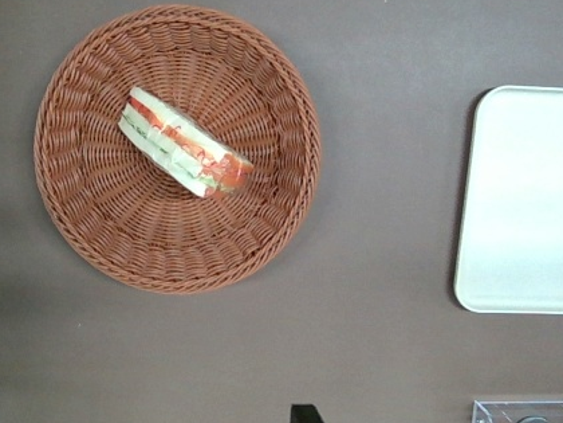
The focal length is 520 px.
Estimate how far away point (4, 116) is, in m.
0.573
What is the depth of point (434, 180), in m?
0.597
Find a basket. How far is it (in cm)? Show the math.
Position in the image: (161, 239)
Opposite edges: (177, 6), (177, 293)
Size in the image = 293 − 6 = 287 px
Physical size ≈ 29.4 cm
Depth = focal length × physical size / size in the image = 520 × 29.4 / 287 = 53.3 cm
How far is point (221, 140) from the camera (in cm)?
56.3
